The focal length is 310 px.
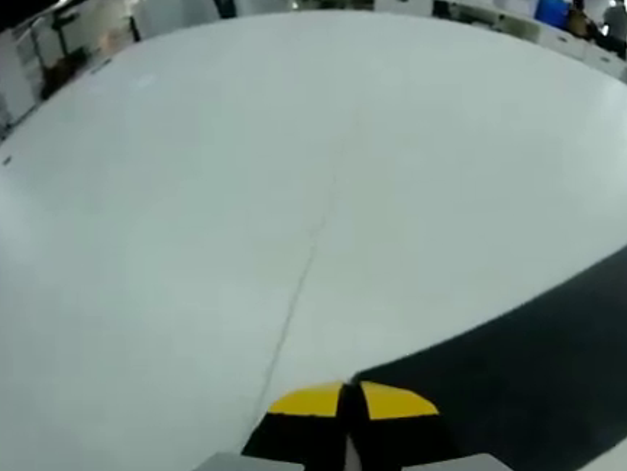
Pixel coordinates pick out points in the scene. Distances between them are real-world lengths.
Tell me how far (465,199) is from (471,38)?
0.61 meters

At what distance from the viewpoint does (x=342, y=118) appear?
10.87 inches

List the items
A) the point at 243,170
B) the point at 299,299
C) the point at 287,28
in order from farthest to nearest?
1. the point at 287,28
2. the point at 243,170
3. the point at 299,299

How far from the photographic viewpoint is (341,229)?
0.18 metres

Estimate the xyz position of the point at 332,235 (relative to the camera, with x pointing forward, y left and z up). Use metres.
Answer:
(0.182, -0.011, 0.000)

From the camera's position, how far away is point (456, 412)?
0.10 meters

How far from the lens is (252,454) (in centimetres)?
6.4

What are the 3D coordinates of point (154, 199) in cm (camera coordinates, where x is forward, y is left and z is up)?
(22.5, 13.0, 3.0)

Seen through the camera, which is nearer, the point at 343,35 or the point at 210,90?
the point at 210,90

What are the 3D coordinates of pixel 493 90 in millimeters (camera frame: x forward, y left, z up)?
(324, -230, 198)

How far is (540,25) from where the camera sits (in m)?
1.28

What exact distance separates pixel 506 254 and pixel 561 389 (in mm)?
89

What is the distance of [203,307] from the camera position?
0.518 feet

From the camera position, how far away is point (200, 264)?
17.8 centimetres

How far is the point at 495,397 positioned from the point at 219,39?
803mm

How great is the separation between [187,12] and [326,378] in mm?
2814

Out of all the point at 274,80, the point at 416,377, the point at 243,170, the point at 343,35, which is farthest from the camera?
the point at 343,35

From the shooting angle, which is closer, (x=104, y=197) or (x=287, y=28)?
(x=104, y=197)

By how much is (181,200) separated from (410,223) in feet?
0.54

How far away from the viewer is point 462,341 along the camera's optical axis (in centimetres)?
12.7

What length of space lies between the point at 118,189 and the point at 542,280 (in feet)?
1.12

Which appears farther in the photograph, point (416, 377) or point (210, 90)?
point (210, 90)

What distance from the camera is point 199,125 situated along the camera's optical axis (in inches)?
11.80
